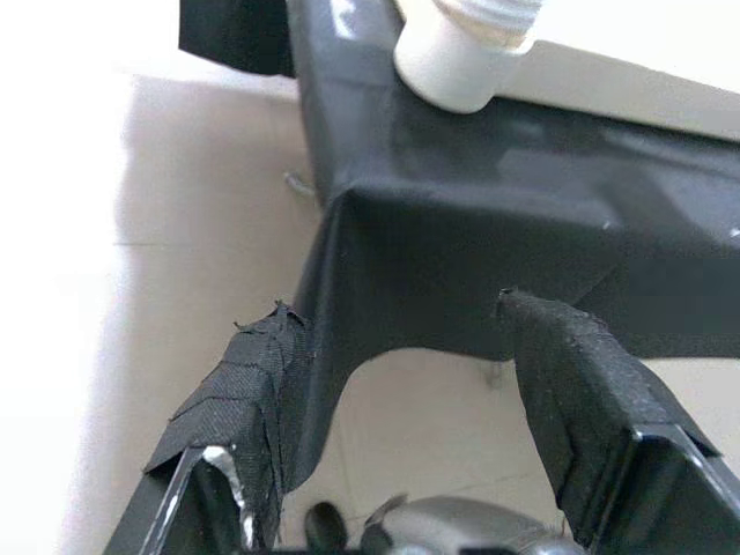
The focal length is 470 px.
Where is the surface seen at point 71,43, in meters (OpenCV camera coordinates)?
(-0.624, -0.487, 0.958)

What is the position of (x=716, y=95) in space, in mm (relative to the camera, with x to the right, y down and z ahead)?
(219, -118, 297)

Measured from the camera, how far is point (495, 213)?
219mm

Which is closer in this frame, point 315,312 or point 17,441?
point 315,312

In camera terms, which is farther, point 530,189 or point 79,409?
point 79,409

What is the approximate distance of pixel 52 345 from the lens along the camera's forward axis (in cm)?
71.6

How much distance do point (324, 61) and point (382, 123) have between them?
4.4cm

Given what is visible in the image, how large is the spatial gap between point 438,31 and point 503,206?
86 mm

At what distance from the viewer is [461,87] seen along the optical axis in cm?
23.0

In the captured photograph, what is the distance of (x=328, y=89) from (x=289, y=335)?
16.2 centimetres

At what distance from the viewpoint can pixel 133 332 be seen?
771mm

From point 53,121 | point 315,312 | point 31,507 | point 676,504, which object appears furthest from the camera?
point 53,121

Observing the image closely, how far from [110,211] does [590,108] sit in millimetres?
825

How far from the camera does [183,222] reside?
886mm

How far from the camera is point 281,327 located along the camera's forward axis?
8.9cm

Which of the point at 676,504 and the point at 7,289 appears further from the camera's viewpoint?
the point at 7,289

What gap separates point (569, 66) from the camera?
0.26m

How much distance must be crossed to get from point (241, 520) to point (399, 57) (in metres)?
0.23

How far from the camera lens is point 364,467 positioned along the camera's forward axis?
825 mm

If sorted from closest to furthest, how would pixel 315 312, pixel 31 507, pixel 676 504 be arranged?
pixel 676 504, pixel 315 312, pixel 31 507

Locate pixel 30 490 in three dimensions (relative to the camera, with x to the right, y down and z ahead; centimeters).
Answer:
(-46.2, 28.5, 62.8)

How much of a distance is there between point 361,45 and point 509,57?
3.07 inches

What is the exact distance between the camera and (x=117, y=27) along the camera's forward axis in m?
1.02
